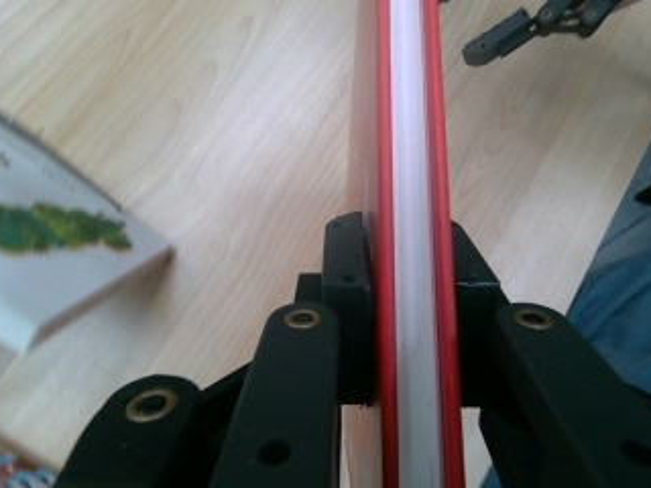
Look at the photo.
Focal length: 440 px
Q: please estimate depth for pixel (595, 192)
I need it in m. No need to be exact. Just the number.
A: 0.38
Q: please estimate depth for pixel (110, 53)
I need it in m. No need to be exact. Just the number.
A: 0.33
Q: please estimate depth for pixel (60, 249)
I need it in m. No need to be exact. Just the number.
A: 0.23
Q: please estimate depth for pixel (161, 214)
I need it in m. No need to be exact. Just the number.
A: 0.32
